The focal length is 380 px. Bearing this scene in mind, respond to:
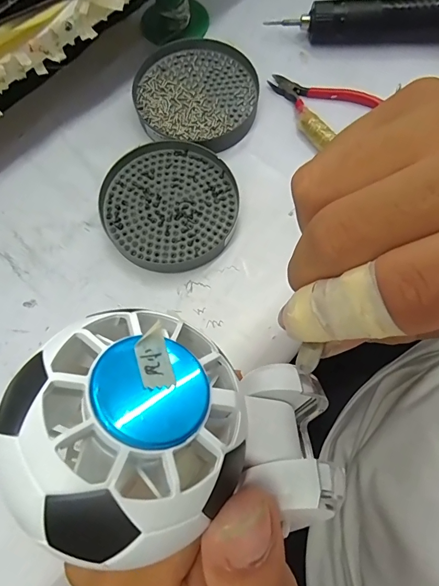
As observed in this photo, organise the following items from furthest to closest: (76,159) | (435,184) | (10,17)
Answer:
(76,159), (10,17), (435,184)

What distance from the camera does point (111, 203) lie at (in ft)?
1.054

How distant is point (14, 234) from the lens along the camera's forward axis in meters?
0.323

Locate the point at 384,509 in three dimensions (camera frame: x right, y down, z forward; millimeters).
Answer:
(122, 160, 278)

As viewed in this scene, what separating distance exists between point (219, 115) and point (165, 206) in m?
0.103

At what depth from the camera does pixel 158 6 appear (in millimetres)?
368

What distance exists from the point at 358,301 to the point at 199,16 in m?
0.415

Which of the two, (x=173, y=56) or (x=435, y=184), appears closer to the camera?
(x=435, y=184)

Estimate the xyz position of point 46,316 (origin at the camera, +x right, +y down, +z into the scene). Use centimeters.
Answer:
(-13.8, 1.8, 30.3)

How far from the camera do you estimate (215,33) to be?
0.390m

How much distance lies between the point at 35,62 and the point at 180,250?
0.574 feet

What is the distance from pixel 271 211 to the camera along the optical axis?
0.334 metres

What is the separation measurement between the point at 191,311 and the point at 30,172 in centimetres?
19.3

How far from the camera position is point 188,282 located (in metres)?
0.310

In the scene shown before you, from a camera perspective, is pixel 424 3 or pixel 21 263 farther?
pixel 424 3

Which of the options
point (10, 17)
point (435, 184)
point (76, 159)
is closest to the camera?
point (435, 184)

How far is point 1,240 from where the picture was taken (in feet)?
1.057

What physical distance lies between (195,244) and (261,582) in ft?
0.806

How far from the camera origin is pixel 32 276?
1.028 feet

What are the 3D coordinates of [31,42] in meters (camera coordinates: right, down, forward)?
(-0.134, -0.178, 0.272)

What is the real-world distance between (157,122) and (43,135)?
4.18 inches

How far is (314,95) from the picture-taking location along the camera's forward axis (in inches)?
14.28

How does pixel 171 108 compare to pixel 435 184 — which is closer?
pixel 435 184
